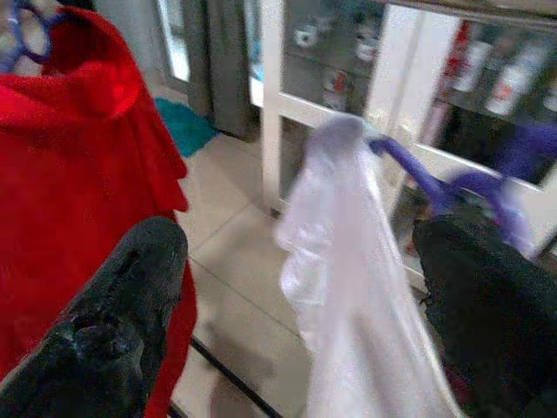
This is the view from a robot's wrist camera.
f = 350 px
- Camera-wise, pixel (150, 360) or pixel (71, 97), which is closer?
- pixel (150, 360)
- From the camera's point of view, is pixel (220, 26) more than 33 in away? (yes/no)
- yes
- How far does pixel (403, 185) lie from the point of view of this shot? Roughly is fine.
- ~33 in
- From where this photo was taken, how far away is pixel (251, 398)? Roughly is fine.
- ~34 in
- how far apart pixel (251, 398) and pixel (403, 185)
Roughly is fine.
- ~25 in
